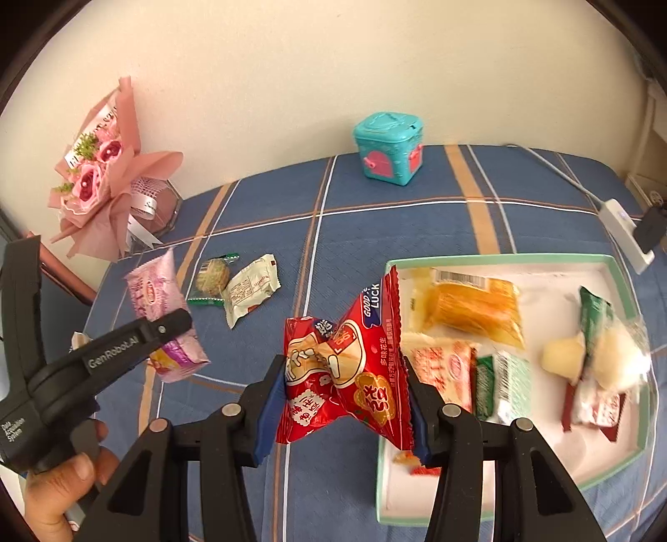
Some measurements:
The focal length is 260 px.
lens-to-orange-yellow cake packet at x=471, y=308 distance ... 17.5 centimetres
d(the orange-yellow cake packet at x=471, y=308, the red peanut snack packet at x=345, y=367) ... 13.0 centimetres
lens-to-red peanut snack packet at x=345, y=367 distance ... 9.0 centimetres
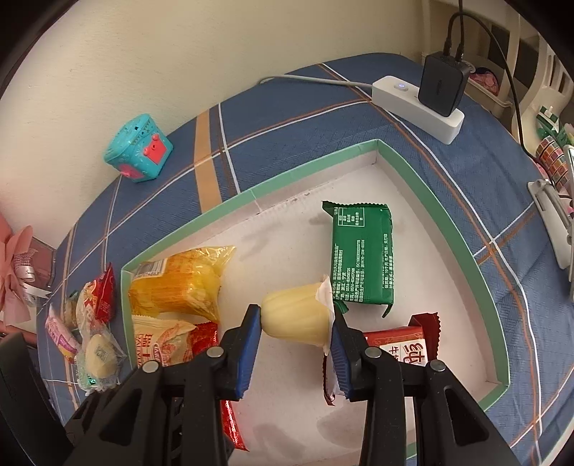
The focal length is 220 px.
lens-to-black charger at x=423, y=97 distance ... 15.7 centimetres
d(the green pack at x=362, y=251, the point at x=366, y=77) ... 30.0 centimetres
lens-to-green pack at x=362, y=251 distance ... 13.4 centimetres
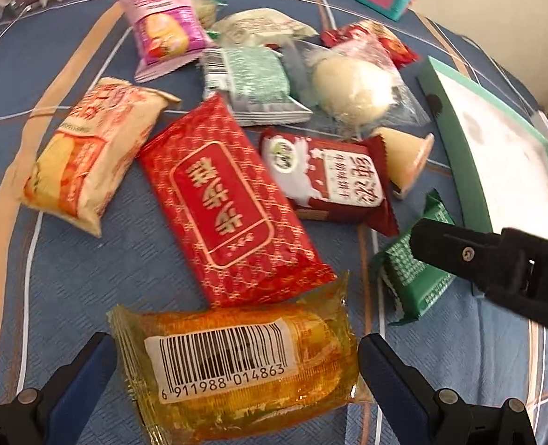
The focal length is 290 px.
lens-to-orange chip bag at x=87, y=157 distance ... 10.9 centimetres
d(the pink packet at x=161, y=22, the yellow packet at x=236, y=376) ... 21.8 centimetres
lens-to-point at x=201, y=372 distance ... 8.7 centimetres
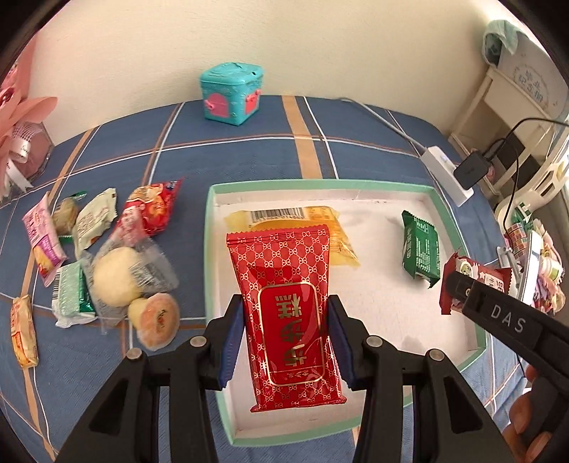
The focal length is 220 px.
lens-to-yellow packet at x=320, y=217 distance ... 17.5 centimetres
d(the teal box at x=230, y=93, the green-rimmed tray at x=320, y=184) ... 17.9 centimetres
lens-to-green-rimmed tray at x=320, y=184 distance ... 22.3 centimetres
